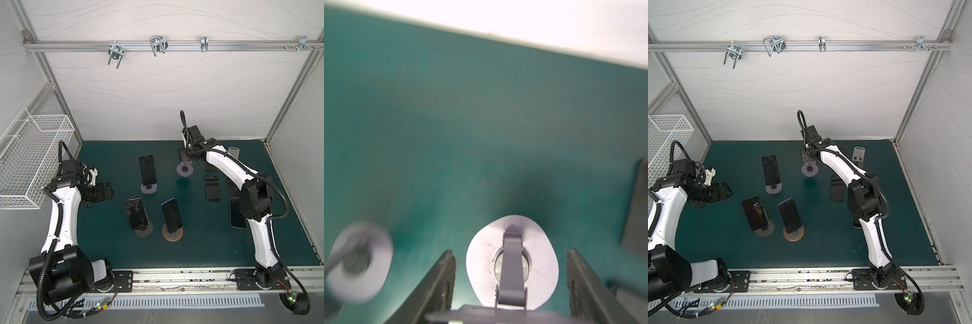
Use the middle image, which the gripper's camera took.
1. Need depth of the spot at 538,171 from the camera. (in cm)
~24.2 centimeters
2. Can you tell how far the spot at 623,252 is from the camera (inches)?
~8.2 inches
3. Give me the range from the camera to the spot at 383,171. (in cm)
~27.3 centimeters
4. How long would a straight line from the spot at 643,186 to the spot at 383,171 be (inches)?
~13.9 inches
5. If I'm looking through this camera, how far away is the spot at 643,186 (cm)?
~21.6 centimeters
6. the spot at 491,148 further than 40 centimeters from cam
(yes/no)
No
